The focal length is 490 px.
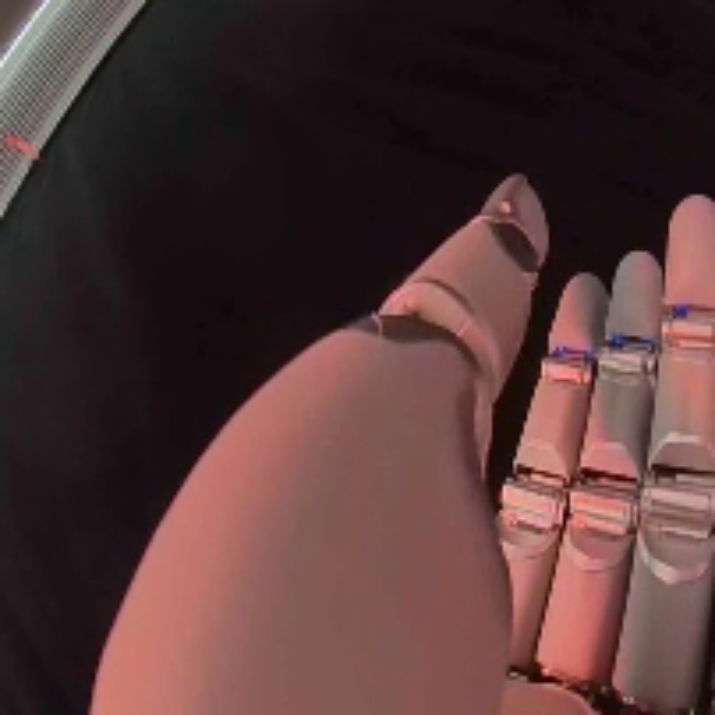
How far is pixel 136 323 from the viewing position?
0.819 meters

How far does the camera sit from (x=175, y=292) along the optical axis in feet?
2.664

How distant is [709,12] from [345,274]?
2.688 feet

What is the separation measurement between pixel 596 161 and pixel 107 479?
87.1 cm

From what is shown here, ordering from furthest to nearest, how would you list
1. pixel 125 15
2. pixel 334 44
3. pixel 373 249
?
pixel 125 15 > pixel 334 44 > pixel 373 249

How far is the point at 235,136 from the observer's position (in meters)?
0.905

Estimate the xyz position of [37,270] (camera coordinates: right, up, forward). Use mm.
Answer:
(-745, 166, 991)

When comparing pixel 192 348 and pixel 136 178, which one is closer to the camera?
pixel 192 348

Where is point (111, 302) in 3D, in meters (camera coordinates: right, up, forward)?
(-0.469, 0.087, 0.861)

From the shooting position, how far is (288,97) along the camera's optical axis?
2.940ft

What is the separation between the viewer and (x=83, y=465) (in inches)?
29.87

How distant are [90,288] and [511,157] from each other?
807 millimetres

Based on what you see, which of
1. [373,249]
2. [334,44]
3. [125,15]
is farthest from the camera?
[125,15]

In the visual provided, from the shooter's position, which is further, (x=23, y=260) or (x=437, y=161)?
(x=23, y=260)

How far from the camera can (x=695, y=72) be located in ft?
2.130

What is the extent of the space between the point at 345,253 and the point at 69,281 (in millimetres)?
627

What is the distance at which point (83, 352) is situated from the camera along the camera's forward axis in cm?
84.5

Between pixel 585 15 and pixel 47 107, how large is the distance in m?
1.370

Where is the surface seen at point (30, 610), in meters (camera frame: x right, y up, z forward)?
(-0.590, -0.338, 0.703)

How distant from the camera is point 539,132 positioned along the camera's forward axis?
697 mm

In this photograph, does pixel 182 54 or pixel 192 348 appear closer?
pixel 192 348

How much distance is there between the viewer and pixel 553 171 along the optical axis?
66.6 cm

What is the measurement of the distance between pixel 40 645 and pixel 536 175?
1016 mm
